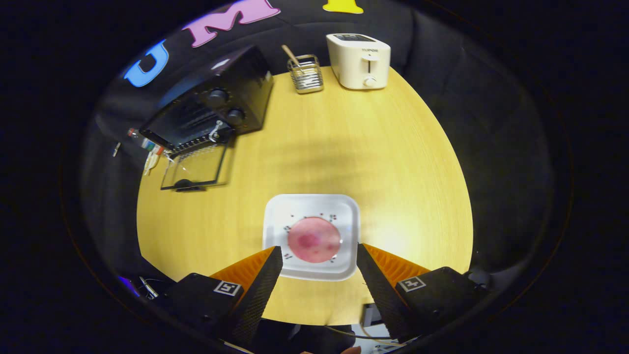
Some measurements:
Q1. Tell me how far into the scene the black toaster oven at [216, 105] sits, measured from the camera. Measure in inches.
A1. 9 inches

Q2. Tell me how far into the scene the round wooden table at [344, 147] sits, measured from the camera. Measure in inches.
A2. 12 inches

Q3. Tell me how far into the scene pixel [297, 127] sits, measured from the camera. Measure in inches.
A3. 14 inches

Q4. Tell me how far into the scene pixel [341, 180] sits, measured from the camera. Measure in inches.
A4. 11 inches

